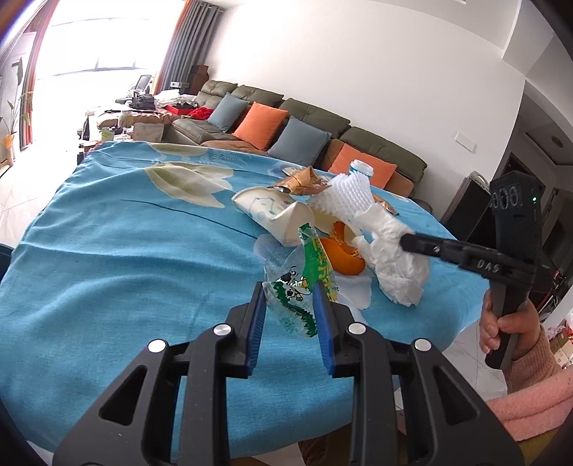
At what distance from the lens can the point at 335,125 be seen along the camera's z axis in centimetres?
148.2

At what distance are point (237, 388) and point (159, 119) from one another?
2.25 meters

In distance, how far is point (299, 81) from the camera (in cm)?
171.5

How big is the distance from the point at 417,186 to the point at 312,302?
61.04 inches

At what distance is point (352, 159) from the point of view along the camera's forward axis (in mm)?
1292

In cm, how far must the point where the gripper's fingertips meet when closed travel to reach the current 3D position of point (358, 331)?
6.4

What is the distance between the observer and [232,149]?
141.5cm

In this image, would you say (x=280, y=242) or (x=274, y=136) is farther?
(x=274, y=136)

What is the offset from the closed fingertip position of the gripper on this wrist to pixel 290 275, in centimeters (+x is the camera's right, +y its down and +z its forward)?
(0.1, -0.9, -0.5)

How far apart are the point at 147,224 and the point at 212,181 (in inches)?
4.78

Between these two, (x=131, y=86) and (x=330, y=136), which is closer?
(x=330, y=136)

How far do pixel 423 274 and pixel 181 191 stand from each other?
27.5 centimetres

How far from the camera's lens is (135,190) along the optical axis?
0.20m

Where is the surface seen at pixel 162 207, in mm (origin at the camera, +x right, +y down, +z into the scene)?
(-129, -24, 196)

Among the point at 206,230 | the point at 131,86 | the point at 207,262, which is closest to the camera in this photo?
the point at 207,262

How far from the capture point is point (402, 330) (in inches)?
6.69

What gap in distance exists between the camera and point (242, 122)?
170.3 cm

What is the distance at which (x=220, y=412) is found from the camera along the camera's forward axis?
41 millimetres

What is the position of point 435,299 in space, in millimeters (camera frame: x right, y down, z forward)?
(190, 89, 230)

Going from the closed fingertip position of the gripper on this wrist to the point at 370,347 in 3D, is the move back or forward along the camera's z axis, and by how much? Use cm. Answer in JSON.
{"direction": "back", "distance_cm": 6.7}

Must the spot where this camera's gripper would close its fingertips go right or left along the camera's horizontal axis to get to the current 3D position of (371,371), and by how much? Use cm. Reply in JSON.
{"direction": "right", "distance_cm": 2.5}

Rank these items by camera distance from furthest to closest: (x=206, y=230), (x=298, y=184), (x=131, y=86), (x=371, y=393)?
(x=131, y=86) > (x=298, y=184) > (x=206, y=230) > (x=371, y=393)

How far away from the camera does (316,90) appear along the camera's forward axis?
1.65 m

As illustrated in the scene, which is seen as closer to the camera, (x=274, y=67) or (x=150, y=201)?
(x=150, y=201)

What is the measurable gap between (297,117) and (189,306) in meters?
1.76

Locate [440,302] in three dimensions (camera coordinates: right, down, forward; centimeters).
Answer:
(19.8, 9.3, 22.9)

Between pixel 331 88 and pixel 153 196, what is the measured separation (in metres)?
1.86
